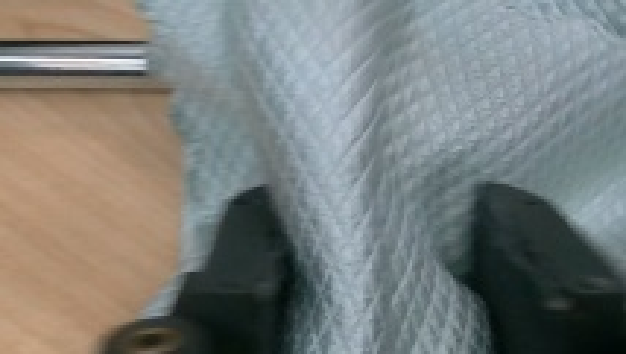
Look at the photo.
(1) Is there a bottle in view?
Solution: Nope.
